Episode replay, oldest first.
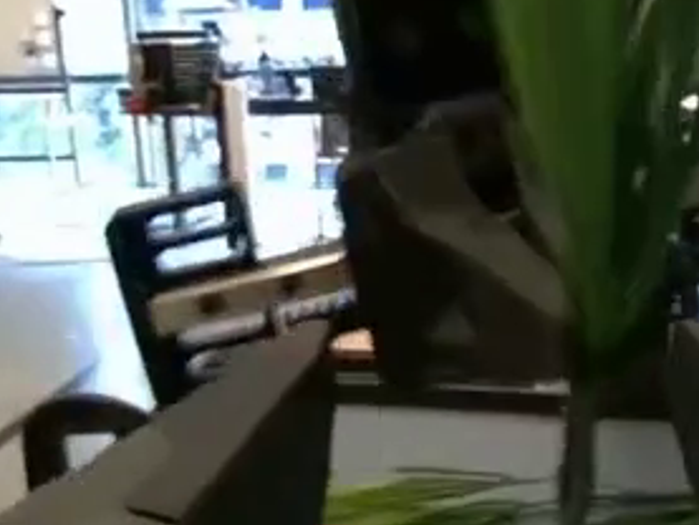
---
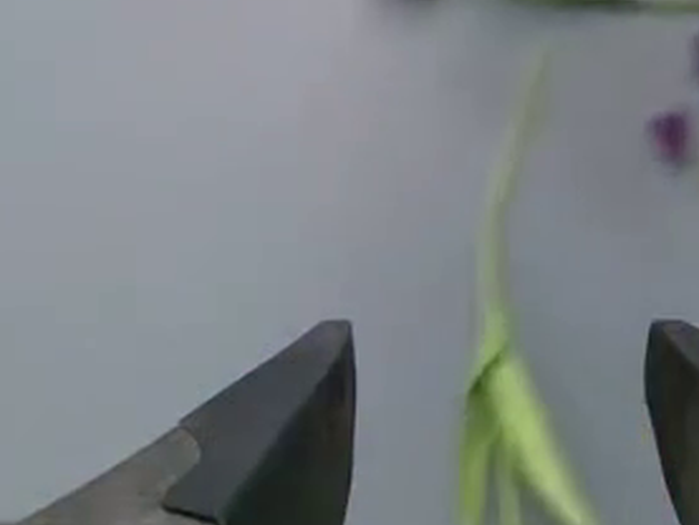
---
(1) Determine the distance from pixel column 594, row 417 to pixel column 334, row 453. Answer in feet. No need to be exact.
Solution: It comes to 1 foot.
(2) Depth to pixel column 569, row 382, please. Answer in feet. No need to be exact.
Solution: It's roughly 1 foot from the lens.
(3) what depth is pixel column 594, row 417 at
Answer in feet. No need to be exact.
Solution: Close to 1 foot.
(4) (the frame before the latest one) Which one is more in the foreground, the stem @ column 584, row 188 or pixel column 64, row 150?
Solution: It's the stem @ column 584, row 188.
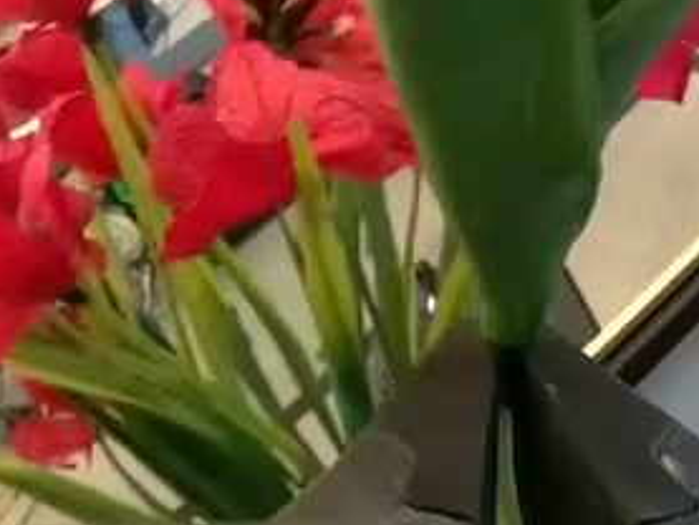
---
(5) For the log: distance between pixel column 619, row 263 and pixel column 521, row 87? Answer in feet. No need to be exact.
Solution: It comes to 5 feet.
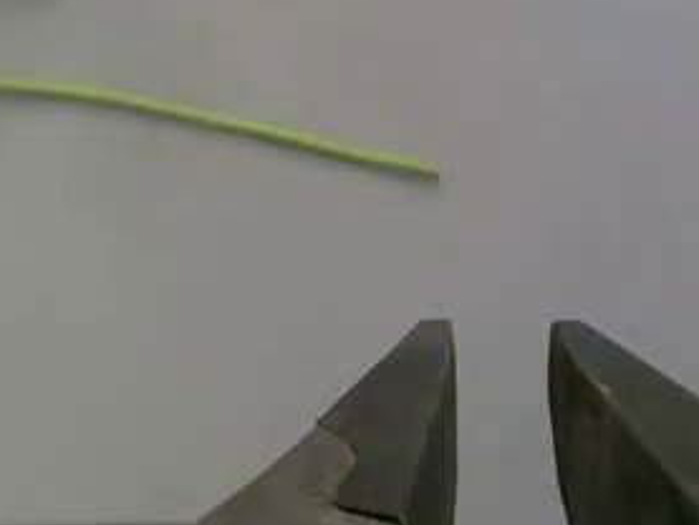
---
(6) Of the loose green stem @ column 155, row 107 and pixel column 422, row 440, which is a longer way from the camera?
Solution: The loose green stem @ column 155, row 107.
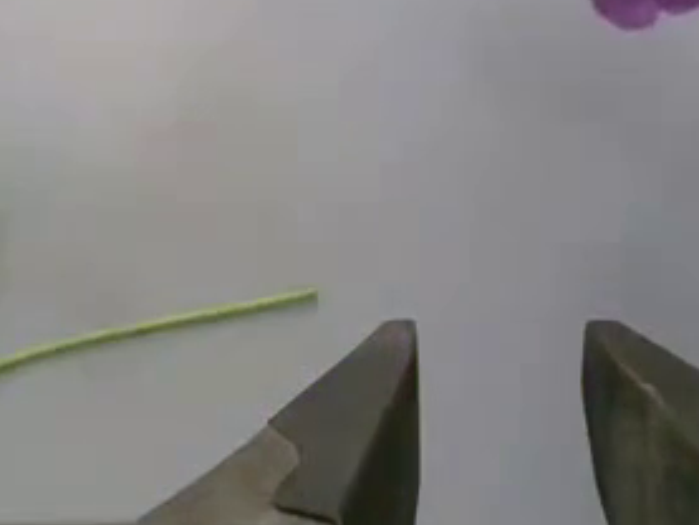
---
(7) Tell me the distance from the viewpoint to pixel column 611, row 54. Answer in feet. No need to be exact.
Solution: Close to 2 feet.
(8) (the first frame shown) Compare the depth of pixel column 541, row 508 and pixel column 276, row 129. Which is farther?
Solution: Pixel column 276, row 129 is more distant.
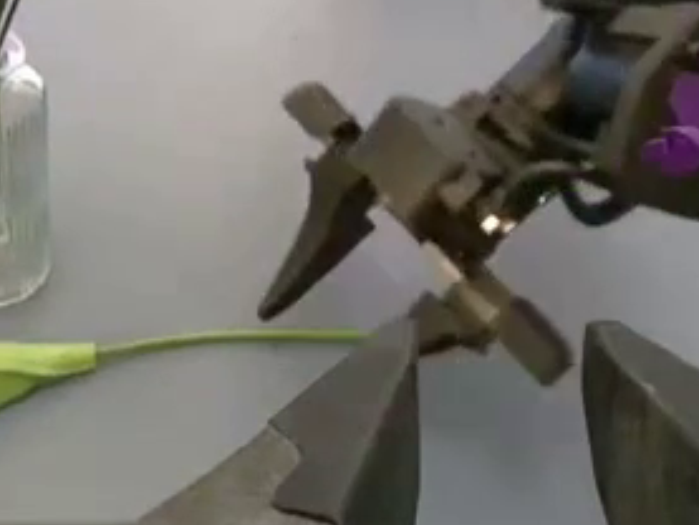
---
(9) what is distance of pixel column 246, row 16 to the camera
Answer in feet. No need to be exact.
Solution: It's roughly 2 feet from the lens.
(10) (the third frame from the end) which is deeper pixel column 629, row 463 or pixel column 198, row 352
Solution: I'd go with pixel column 198, row 352.
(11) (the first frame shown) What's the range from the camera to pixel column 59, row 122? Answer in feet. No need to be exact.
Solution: It's about 15 feet away.
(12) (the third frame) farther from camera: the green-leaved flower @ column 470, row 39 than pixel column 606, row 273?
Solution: no
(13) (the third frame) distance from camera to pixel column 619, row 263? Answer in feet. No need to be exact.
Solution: Looks like 5 feet.
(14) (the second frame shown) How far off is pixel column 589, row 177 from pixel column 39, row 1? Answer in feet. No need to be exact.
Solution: About 1 foot apart.
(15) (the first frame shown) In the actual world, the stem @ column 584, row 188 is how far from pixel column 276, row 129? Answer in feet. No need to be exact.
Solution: About 13 feet apart.
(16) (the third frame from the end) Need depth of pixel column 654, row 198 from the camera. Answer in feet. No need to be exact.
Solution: That's 1 foot.
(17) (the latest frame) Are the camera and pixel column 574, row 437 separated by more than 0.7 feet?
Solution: yes
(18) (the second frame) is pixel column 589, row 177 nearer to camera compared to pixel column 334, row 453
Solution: no
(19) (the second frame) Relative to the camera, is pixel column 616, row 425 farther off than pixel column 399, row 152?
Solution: no
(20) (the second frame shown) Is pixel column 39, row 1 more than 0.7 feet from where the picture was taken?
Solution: yes
